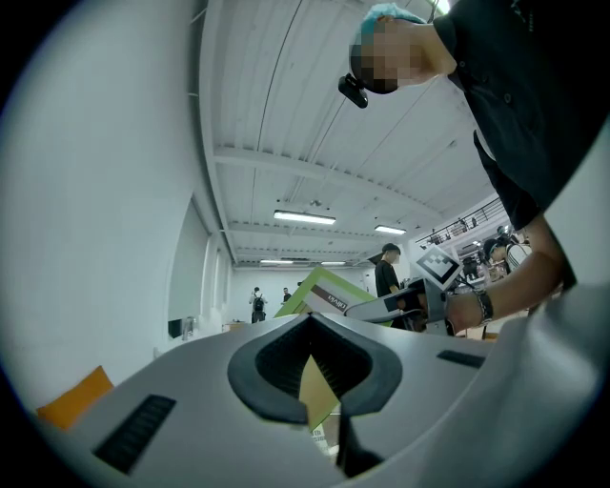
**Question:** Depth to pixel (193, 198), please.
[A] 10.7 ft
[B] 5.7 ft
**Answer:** [B]

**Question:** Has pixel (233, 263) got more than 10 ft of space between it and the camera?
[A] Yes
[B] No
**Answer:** [A]

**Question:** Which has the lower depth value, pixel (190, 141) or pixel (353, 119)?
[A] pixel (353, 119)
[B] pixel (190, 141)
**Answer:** [B]

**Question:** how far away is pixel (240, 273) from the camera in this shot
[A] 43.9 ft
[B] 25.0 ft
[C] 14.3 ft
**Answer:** [C]

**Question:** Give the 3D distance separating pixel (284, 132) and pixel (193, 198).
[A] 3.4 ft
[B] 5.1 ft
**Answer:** [B]

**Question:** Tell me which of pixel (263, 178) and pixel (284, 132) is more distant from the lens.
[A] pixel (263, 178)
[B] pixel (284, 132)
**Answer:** [A]

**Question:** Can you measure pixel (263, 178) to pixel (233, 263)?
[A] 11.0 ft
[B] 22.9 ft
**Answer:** [A]

